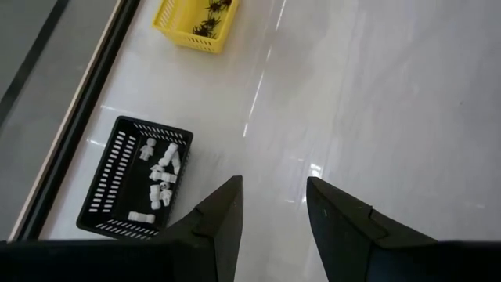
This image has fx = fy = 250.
Query: Which side edge of the image, left or right, would the black basket at 119,190 reach if pushed sideways along the longest route out? Answer in JSON.
Result: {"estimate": "right"}
Query: For the slowest grab of the black basket at 119,190, should the gripper parked at the right or left edge of the picture be used? Answer in JSON.
Result: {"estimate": "right"}
